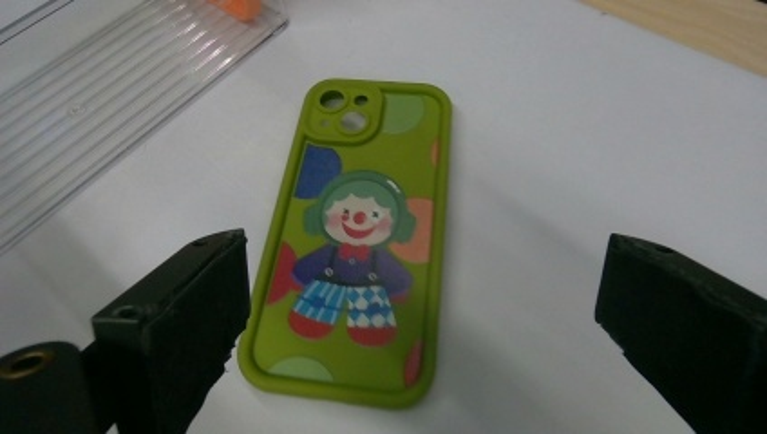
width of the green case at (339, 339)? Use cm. roughly 7.4 cm
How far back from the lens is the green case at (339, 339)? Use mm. Looks like 151 mm.
